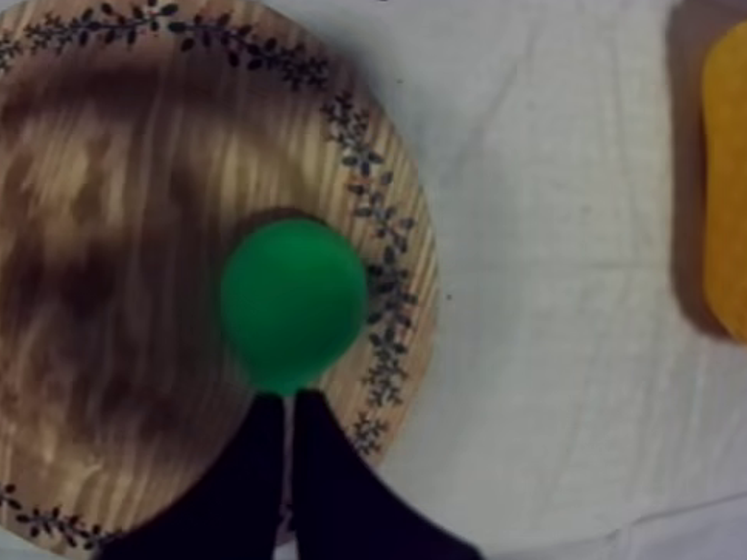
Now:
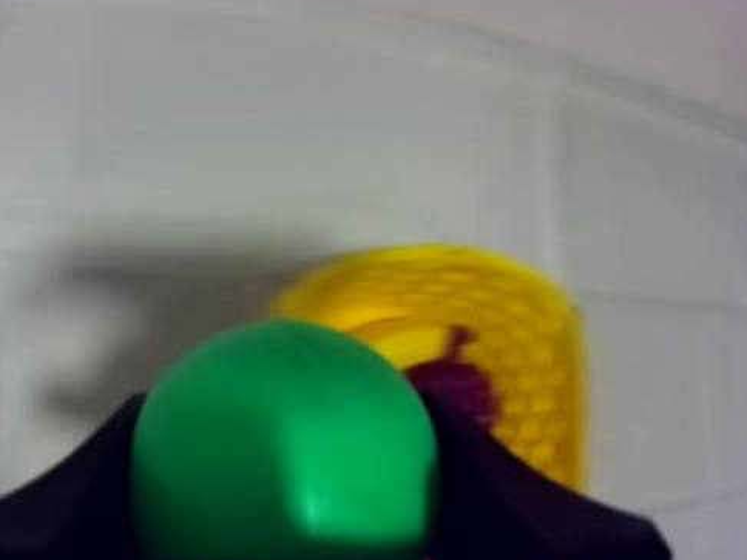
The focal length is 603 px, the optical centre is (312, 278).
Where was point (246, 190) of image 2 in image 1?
out of view
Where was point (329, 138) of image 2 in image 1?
out of view
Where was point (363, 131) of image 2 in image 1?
out of view
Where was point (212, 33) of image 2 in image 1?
out of view
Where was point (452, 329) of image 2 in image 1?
out of view
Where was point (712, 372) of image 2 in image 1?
out of view
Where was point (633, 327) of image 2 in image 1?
out of view
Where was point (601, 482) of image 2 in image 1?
out of view
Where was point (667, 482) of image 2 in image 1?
out of view
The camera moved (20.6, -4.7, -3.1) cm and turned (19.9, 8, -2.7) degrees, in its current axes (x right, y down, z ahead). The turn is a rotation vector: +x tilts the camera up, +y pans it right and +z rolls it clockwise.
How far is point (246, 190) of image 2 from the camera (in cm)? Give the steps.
Match in image 1: out of view, so can't triangulate
Depth ≈ 38.1 cm
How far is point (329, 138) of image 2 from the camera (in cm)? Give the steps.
Match in image 1: out of view, so can't triangulate
Depth ≈ 40.1 cm
